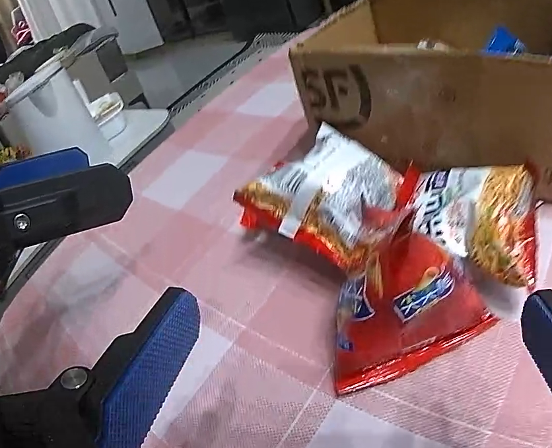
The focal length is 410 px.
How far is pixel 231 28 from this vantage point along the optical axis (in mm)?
2703

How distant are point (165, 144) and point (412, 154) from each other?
0.368m

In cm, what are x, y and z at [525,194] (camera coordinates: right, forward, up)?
(14.5, 20.6, 1.5)

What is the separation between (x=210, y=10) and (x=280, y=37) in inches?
29.46

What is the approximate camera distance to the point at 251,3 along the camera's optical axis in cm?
240.0

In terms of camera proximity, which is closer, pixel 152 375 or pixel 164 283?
pixel 152 375

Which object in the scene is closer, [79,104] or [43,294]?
[43,294]

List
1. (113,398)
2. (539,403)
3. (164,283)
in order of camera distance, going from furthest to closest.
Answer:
(164,283) → (539,403) → (113,398)

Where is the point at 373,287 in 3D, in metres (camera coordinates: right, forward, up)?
(0.043, 0.178, -0.029)

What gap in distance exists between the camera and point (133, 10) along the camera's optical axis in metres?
3.150

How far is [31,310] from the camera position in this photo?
0.387 m

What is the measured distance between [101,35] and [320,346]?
2203 mm

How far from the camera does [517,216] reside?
197 mm

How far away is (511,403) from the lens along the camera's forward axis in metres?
0.167

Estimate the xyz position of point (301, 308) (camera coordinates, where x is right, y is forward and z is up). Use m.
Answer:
(0.016, 0.266, -0.056)

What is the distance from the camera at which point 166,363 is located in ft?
0.321

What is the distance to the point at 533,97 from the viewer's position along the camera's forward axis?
0.191m

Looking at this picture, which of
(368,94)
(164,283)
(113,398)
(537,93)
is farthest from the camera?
(164,283)

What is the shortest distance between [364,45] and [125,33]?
12.364 feet

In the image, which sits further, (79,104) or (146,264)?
(79,104)

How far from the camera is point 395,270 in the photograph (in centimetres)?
16.6

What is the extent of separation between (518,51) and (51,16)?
4.083 metres

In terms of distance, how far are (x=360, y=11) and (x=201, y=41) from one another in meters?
3.057
